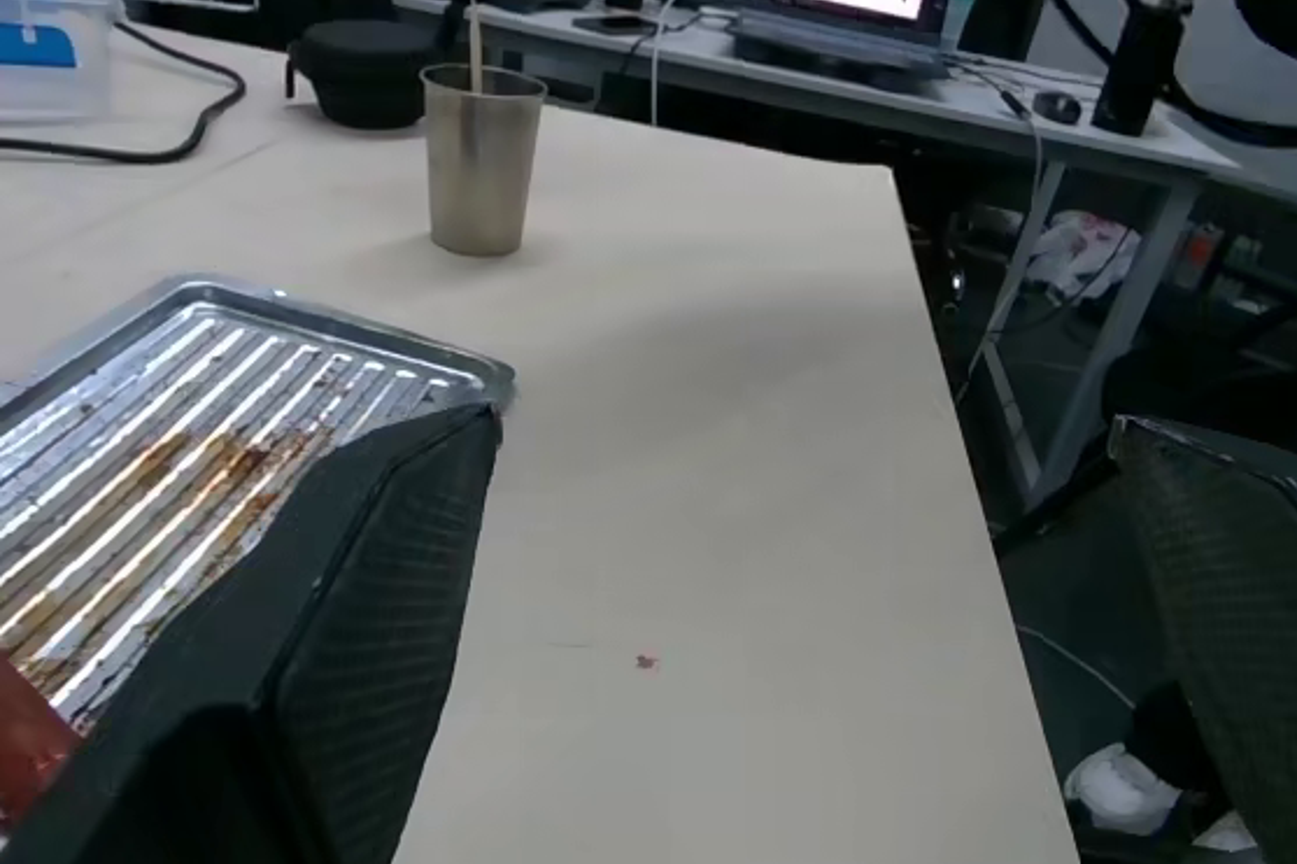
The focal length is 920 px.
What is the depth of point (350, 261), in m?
0.45
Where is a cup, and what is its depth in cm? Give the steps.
Position in the image: (478, 136)
Edges: (484, 68), (484, 255)
Span in pixels = 255 - 68 = 187 px
Actual span: about 10.1 cm
Distance from the camera = focal length * actual span / span in pixels = 920 * 10.1 / 187 = 49.7 cm
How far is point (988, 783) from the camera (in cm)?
25.1
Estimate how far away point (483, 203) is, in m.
0.47
